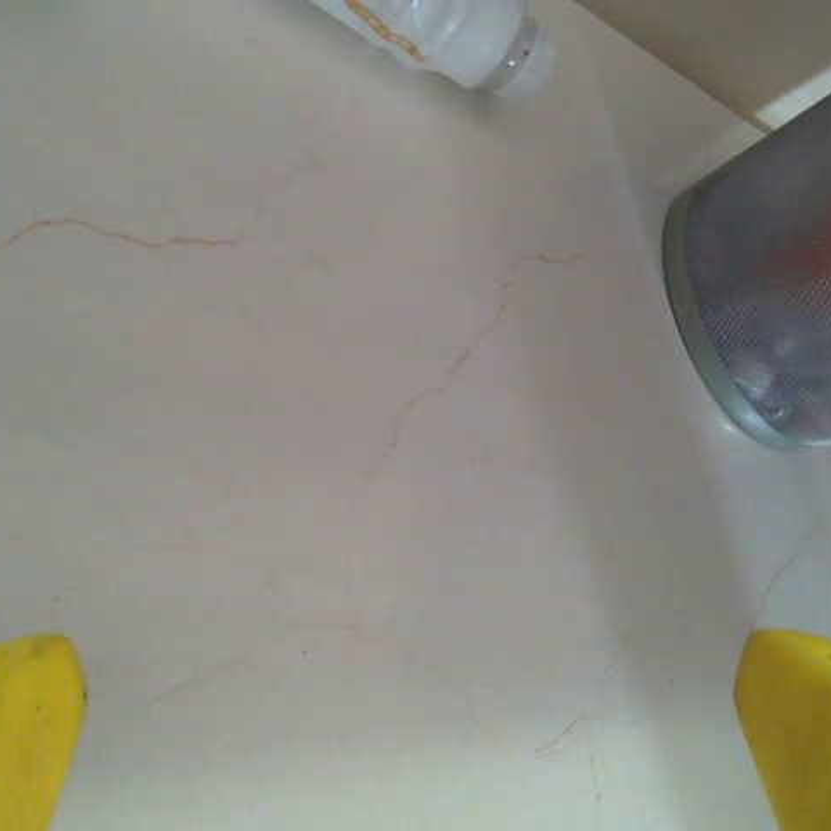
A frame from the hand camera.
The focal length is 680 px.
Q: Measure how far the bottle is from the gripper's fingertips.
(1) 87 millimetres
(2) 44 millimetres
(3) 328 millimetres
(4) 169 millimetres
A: 3
